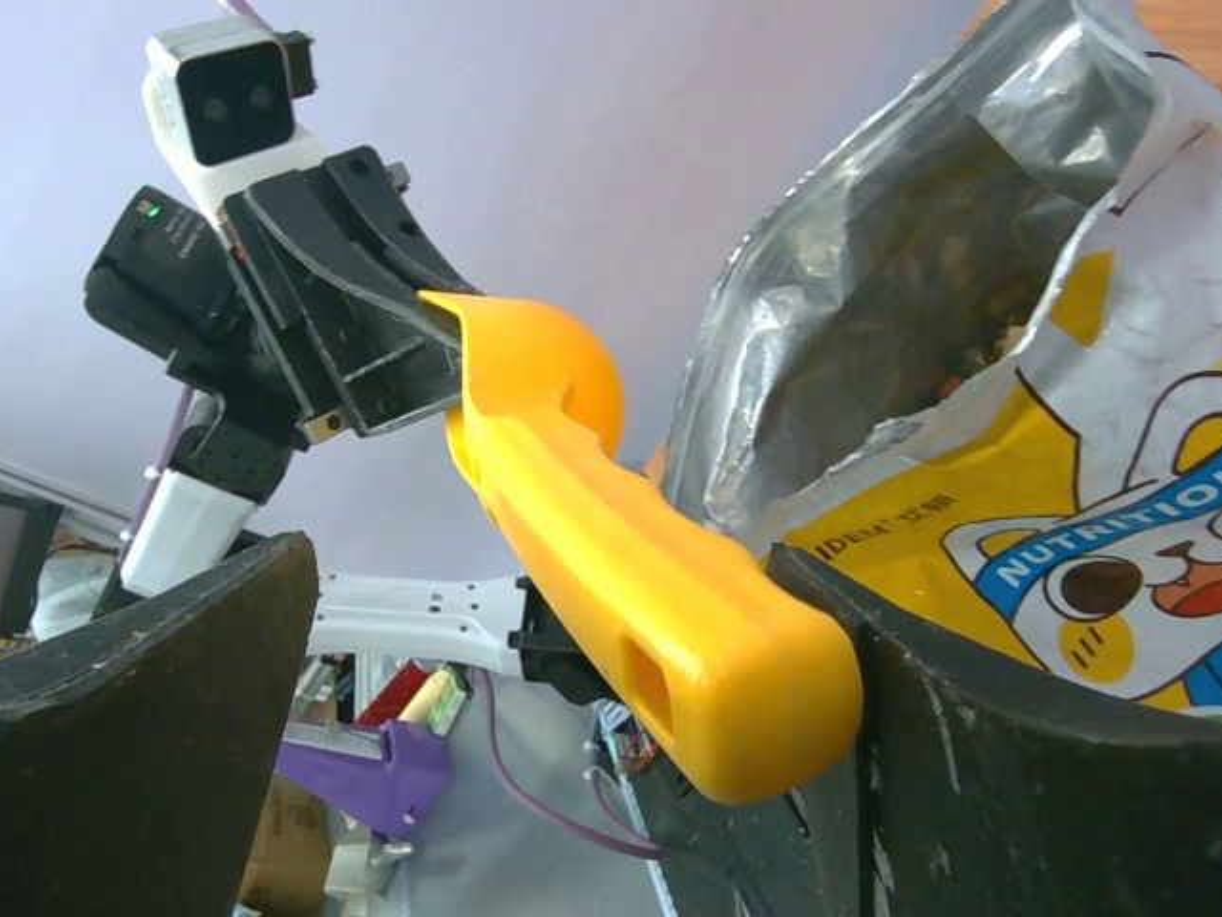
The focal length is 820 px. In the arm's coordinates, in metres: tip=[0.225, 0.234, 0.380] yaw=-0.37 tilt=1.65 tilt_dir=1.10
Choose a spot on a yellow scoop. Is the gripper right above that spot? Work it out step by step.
Yellow scoop: pixel (728, 663)
Where the gripper would land: (537, 552)
Error right in the image ≈ 0.044 m
Error up in the image ≈ -0.047 m
Image right, in the arm's axes = (cos(yaw), sin(yaw)) = (cos(-0.37), sin(-0.37)) = (0.932, -0.362)
Image up, in the arm's axes = (-sin(yaw), cos(yaw)) = (0.362, 0.932)
Move = error right × image right + error up × image up = 0.044 × (0.932, -0.362) + (-0.047) × (0.362, 0.932) = (0.024, -0.060) m
New position = tip + move = (0.225, 0.234) + (0.024, -0.060) = (0.249, 0.174) m
Length of the move = √(0.024² + (-0.060)²) = 0.065 m
Lined up (within 0.02 m)? 0.065 ≥ 0.02, so no
